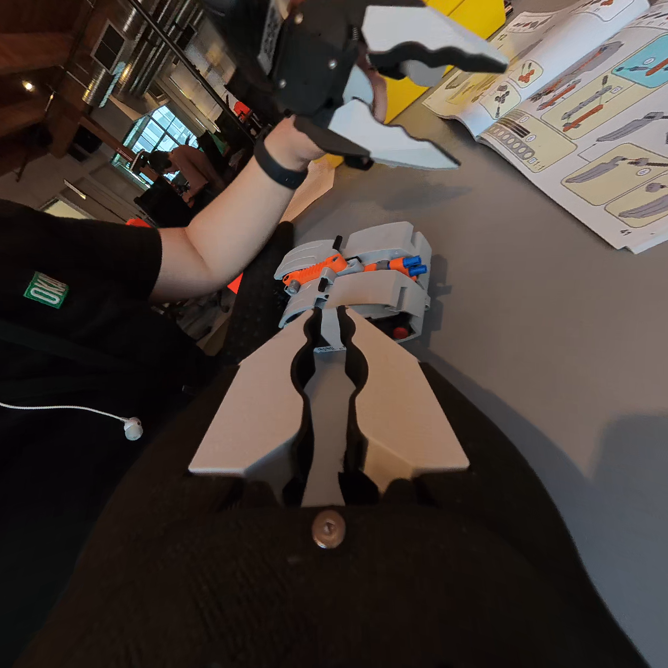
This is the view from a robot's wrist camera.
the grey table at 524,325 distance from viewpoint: 14.6 cm
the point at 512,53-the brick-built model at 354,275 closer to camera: the brick-built model at 354,275
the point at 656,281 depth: 12.0 cm
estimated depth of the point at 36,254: 26.8 cm
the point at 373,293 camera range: 15.5 cm
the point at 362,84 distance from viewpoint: 22.6 cm
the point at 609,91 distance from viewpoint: 18.0 cm
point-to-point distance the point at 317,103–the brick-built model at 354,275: 15.1 cm
